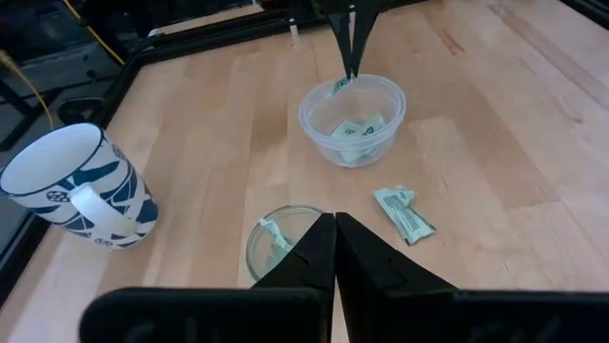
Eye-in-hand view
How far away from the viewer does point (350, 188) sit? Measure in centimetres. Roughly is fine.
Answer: about 30 cm
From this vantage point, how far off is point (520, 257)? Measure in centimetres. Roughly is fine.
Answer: about 23 cm
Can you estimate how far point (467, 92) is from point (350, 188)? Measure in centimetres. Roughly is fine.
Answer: about 19 cm
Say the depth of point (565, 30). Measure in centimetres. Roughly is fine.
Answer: about 40 cm
